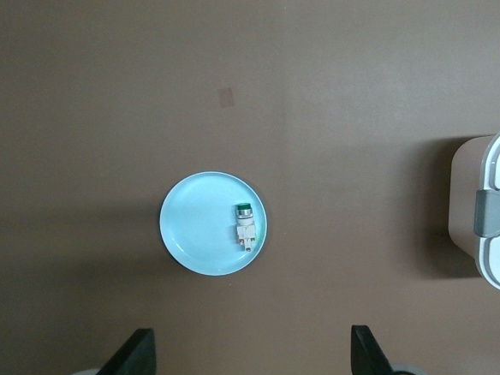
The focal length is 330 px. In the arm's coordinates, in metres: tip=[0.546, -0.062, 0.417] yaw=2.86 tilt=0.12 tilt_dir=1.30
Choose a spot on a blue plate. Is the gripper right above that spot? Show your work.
Blue plate: pixel (198, 220)
Going straight down, the gripper lands at: (269, 195)
Error right in the image ≈ -0.126 m
Error up in the image ≈ -0.040 m
Image right, in the arm's axes = (cos(yaw), sin(yaw)) = (cos(2.86), sin(2.86)) = (-0.961, 0.278)
Image up, in the arm's axes = (-sin(yaw), cos(yaw)) = (-0.278, -0.961)
Move = error right × image right + error up × image up = -0.126 × (-0.961, 0.278) + (-0.040) × (-0.278, -0.961) = (0.132, 0.003) m
Target = tip + move = (0.546, -0.062) + (0.132, 0.003) = (0.678, -0.059) m
Length of the move = √(0.132² + 0.003²) = 0.132 m
Lined up (within 0.02 m)? 0.132 ≥ 0.02, so no
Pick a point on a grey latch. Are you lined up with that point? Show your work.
Grey latch: pixel (491, 205)
Going straight down, the gripper lands at: (269, 195)
Error right in the image ≈ 0.294 m
Error up in the image ≈ 0.004 m
Image right, in the arm's axes = (cos(yaw), sin(yaw)) = (cos(2.86), sin(2.86)) = (-0.961, 0.278)
Image up, in the arm's axes = (-sin(yaw), cos(yaw)) = (-0.278, -0.961)
Move = error right × image right + error up × image up = 0.294 × (-0.961, 0.278) + 0.004 × (-0.278, -0.961) = (-0.284, 0.078) m
Target = tip + move = (0.546, -0.062) + (-0.284, 0.078) = (0.262, 0.016) m
Length of the move = √((-0.284)² + 0.078²) = 0.295 m
Lined up (within 0.02 m)? 0.295 ≥ 0.02, so no
